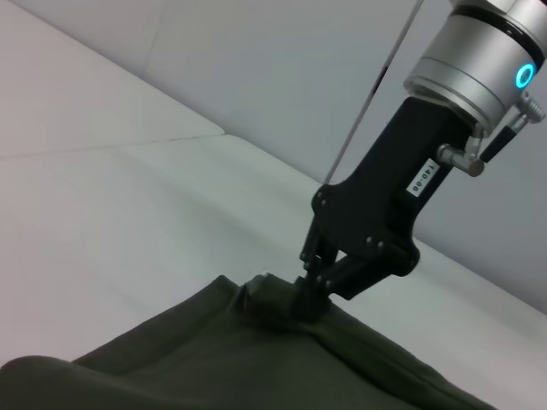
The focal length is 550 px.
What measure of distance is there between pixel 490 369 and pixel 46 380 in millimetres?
420

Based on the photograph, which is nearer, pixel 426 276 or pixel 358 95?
pixel 426 276

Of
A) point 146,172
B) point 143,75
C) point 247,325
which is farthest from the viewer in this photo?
point 143,75

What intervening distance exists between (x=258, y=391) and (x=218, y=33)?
0.663 metres

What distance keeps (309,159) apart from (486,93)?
21.50 inches

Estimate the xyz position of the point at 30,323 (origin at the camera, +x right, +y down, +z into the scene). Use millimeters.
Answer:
(-144, 70, 324)

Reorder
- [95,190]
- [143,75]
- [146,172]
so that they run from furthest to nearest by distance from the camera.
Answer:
[143,75], [146,172], [95,190]

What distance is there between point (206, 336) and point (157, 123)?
45.9cm

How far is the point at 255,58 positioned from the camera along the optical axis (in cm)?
86.5

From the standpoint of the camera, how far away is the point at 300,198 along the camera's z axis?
2.478 feet

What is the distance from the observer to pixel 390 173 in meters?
0.336

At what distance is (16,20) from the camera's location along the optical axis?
0.917m

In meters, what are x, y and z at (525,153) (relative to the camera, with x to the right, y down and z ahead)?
(0.336, -0.069, 0.744)

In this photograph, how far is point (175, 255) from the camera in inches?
18.39

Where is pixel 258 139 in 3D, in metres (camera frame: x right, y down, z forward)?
(-0.024, -0.106, 0.890)

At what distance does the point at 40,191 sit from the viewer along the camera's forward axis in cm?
46.5

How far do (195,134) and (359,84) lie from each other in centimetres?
25.1

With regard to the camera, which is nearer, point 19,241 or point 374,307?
point 19,241

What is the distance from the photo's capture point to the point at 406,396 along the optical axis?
41.1 centimetres

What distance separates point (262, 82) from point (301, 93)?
0.224 feet

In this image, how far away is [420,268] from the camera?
710 millimetres

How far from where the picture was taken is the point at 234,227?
1.874ft

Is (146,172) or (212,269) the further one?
(146,172)
